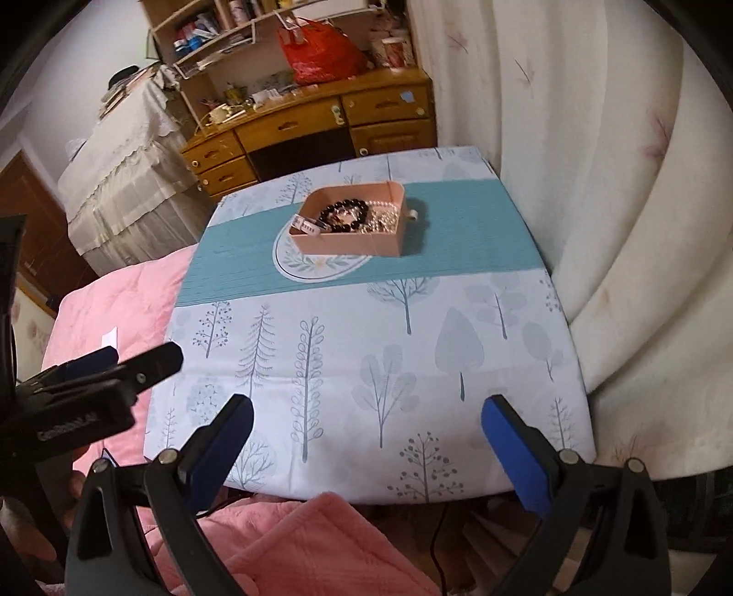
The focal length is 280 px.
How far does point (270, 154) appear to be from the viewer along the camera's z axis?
1183mm

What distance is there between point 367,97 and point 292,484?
118.1 centimetres

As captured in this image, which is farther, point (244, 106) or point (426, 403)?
point (244, 106)

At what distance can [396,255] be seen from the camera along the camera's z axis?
0.406 meters

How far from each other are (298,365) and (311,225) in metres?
0.205

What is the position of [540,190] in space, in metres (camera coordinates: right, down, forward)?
(0.260, -0.189, 0.332)

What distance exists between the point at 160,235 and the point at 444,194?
1662 millimetres

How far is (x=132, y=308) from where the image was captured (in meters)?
0.721

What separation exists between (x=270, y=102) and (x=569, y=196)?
126.1cm

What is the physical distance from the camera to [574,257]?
0.274 m

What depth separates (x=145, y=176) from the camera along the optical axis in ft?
3.184

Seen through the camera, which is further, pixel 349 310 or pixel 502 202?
pixel 502 202

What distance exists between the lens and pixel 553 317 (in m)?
0.311

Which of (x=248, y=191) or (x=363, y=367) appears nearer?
(x=363, y=367)

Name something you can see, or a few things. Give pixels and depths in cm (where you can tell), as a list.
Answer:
- pink open box (348, 243): 40.8 cm
- pearl string (385, 216)
- white watch band (305, 227)
- black bead bracelet (346, 216)

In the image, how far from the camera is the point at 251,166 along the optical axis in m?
1.119

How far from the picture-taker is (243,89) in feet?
3.674

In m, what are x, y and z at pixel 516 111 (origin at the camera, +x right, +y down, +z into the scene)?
(0.227, -0.313, 0.299)
